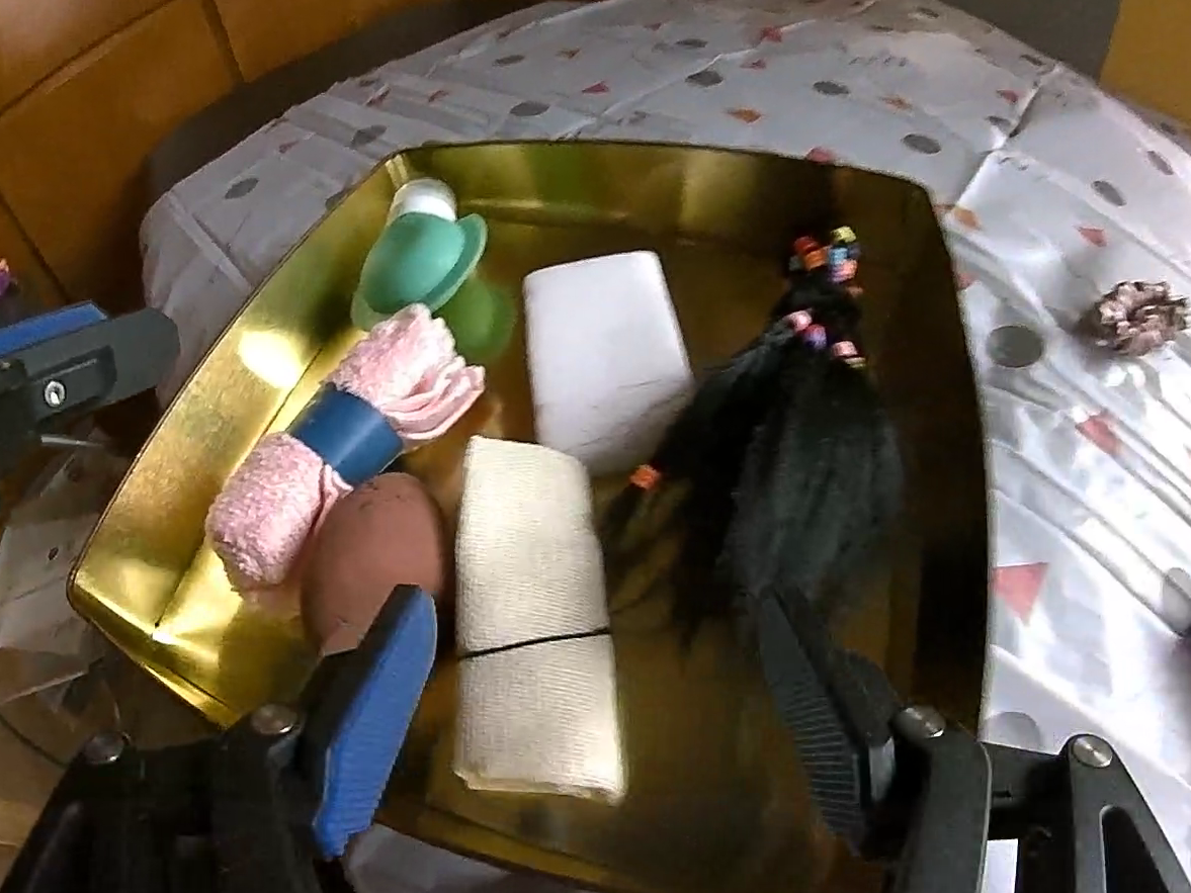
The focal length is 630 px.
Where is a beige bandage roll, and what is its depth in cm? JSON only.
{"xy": [535, 606], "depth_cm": 16.2}
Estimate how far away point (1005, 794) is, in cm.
6.1
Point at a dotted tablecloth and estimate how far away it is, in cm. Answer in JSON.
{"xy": [1056, 151], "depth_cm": 35.1}
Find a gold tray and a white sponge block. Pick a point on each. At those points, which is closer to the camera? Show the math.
Gold tray: pixel (955, 373), depth ≈ 17.8 cm
White sponge block: pixel (606, 358), depth ≈ 22.5 cm
Compare the depths: 17.8 < 22.5
Closer to the camera: gold tray
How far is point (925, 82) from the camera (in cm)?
41.1
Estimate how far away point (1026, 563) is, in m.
0.18
